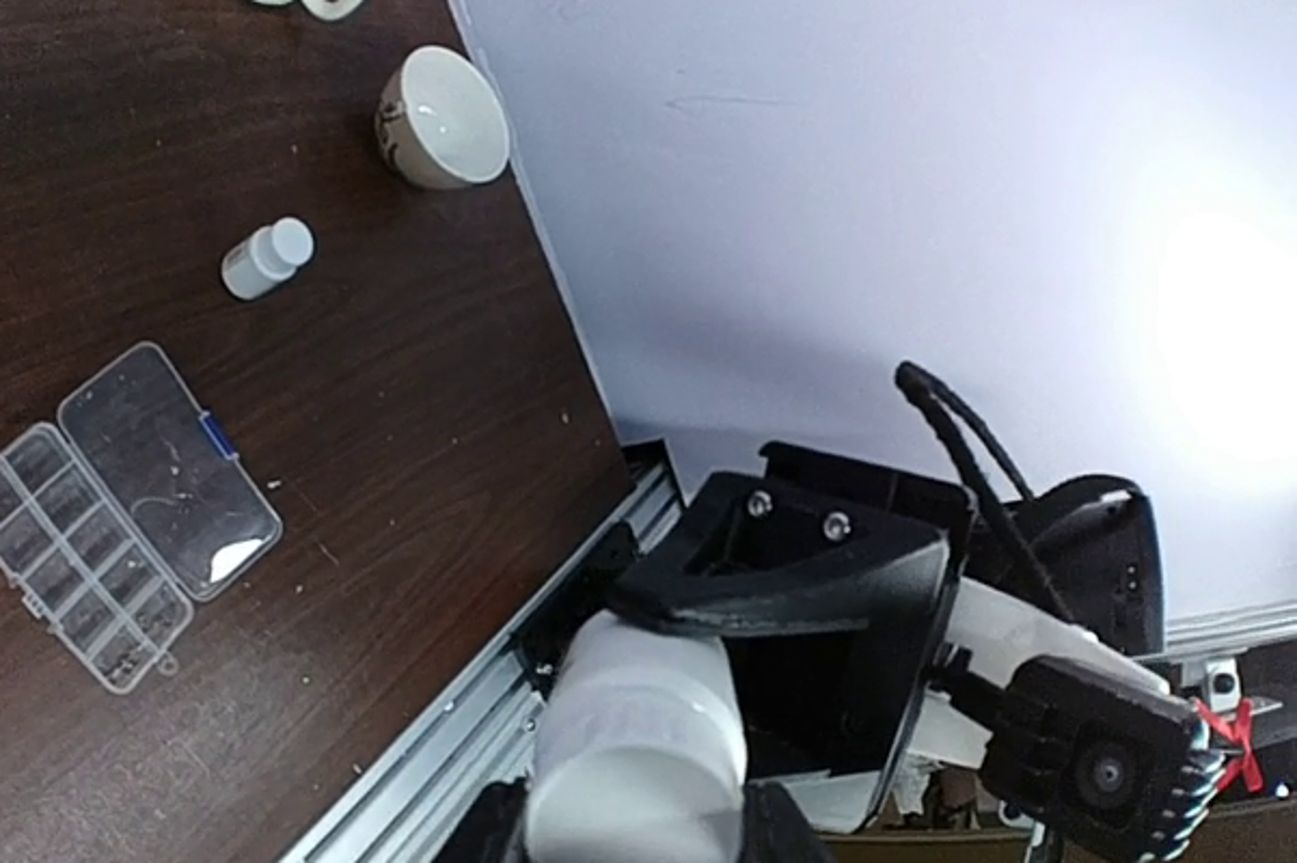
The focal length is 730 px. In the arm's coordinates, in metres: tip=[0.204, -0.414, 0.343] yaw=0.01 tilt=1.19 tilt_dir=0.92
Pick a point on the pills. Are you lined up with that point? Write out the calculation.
Pills: at (236, 553)
Where the gripper would land, going straight down: (634, 819)
Offset right in the picture ~ 0.092 m, after correcting for the viewing angle (in raw pixels, the point is left of the landing spot)
Offset up in the picture ~ 0.095 m
Picture right, in the arm's axes = (cos(yaw), sin(yaw)) = (cos(0.01), sin(0.01)) = (1.000, 0.010)
Picture up, in the arm's axes = (-sin(yaw), cos(yaw)) = (-0.010, 1.000)
Move = offset right * picture right + offset up * picture up = 0.092 * (1.000, 0.010) + 0.095 * (-0.010, 1.000) = (0.091, 0.096) m
Goal = tip + move = (0.204, -0.414) + (0.091, 0.096) = (0.295, -0.318) m
Length of the move = sqrt(0.091**2 + 0.096**2) = 0.132 m
Lined up (within 0.02 m)? 0.132 >= 0.02, so no
